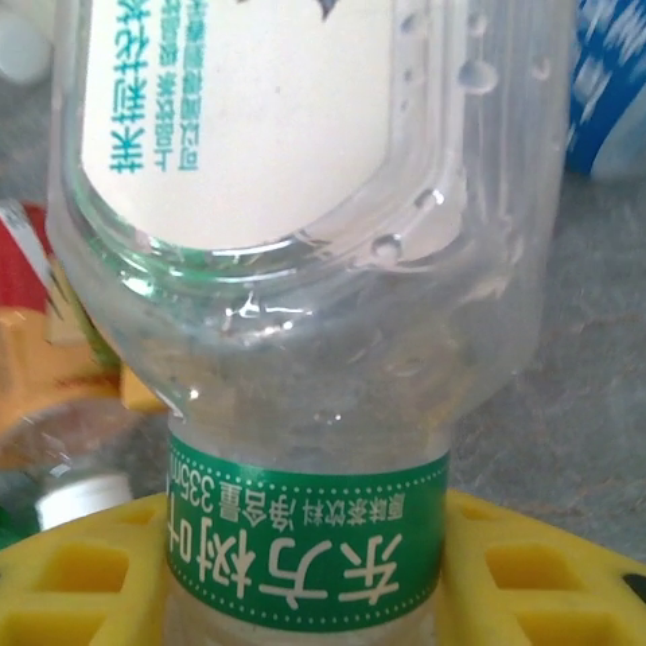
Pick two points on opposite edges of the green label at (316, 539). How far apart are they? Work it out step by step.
Physical span ~ 3.7 cm
Edges: (169, 529), (440, 549)
Apparent span = sqrt((440 - 169)**2 + (549 - 529)**2) = 272 px
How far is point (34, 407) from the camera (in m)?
0.175
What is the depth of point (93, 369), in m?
0.187
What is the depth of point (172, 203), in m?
0.062
